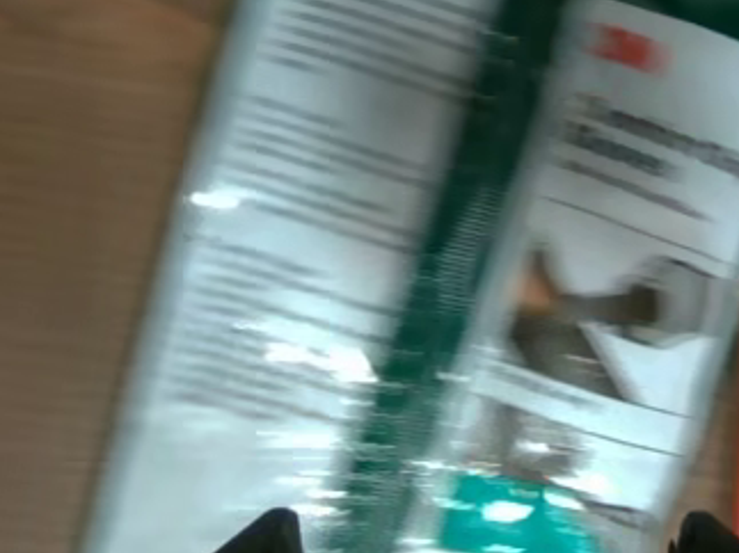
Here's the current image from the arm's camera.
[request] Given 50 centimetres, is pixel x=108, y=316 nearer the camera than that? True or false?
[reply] true
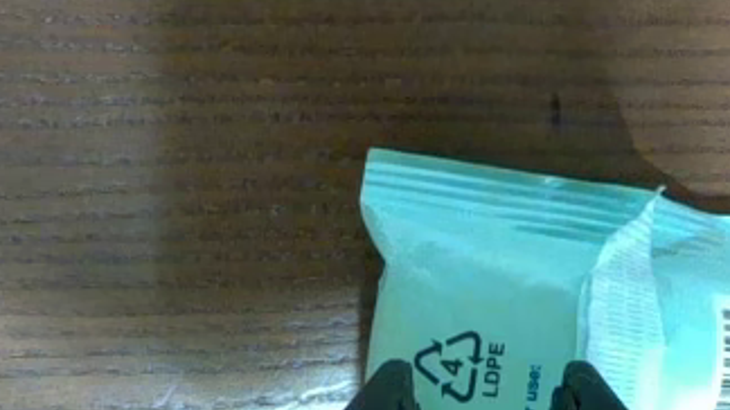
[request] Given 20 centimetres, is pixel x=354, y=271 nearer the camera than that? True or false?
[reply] true
